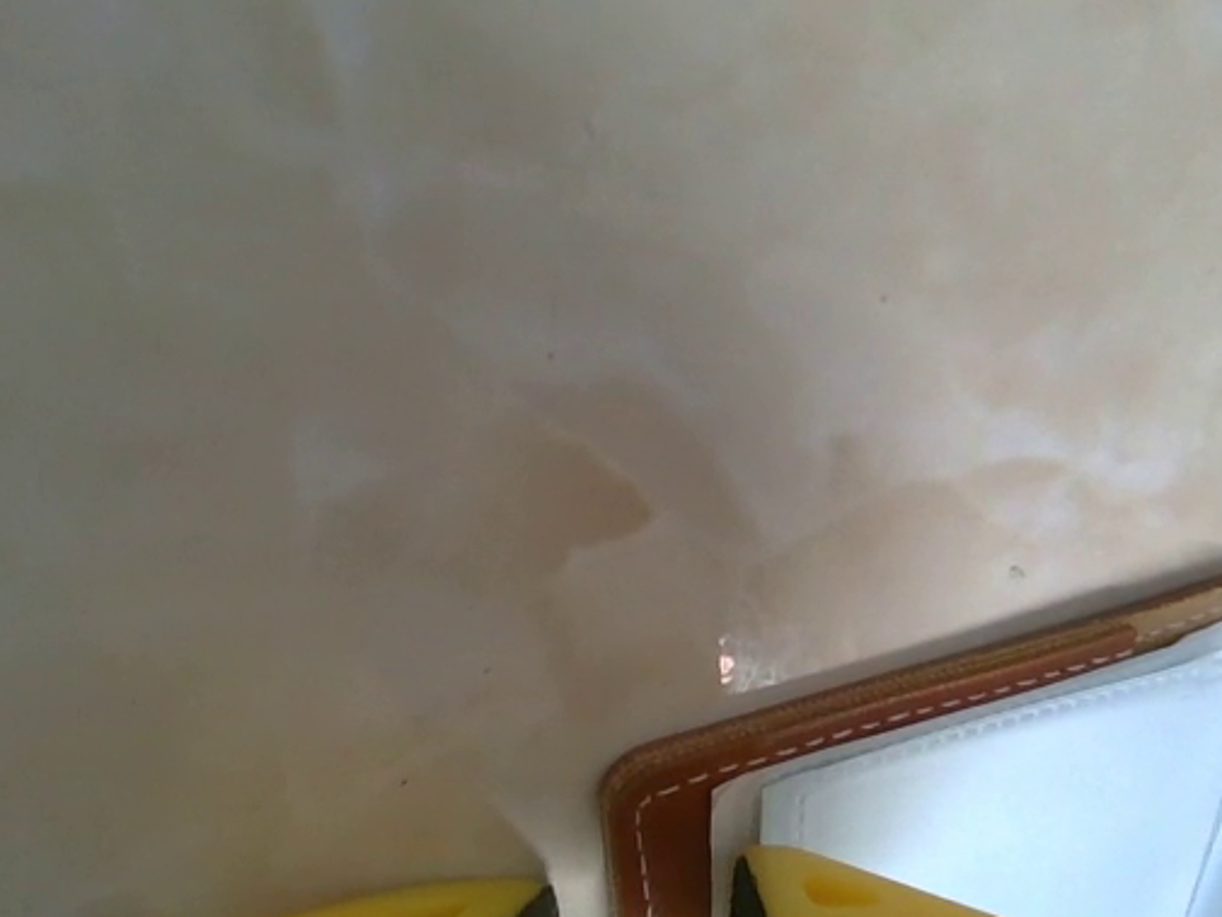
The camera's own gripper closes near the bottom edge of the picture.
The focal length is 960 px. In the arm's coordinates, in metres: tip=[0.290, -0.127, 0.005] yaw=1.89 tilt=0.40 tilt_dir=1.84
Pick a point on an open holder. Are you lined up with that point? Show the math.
Open holder: pixel (1027, 751)
Where the gripper would land: (631, 887)
Gap right in the image ≈ 0.044 m
Gap up in the image ≈ 0.008 m
Image right, in the arm's axes = (cos(yaw), sin(yaw)) = (cos(1.89), sin(1.89)) = (-0.314, 0.949)
Image up, in the arm's axes = (-sin(yaw), cos(yaw)) = (-0.949, -0.314)
Move = gap right * image right + gap up * image up = 0.044 * (-0.314, 0.949) + 0.008 * (-0.949, -0.314) = (-0.021, 0.039) m
Target = tip + move = (0.290, -0.127) + (-0.021, 0.039) = (0.269, -0.088) m
Length of the move = sqrt((-0.021)^2 + 0.039^2) = 0.044 m
Lined up (within 0.02 m)? 0.044 >= 0.02, so no
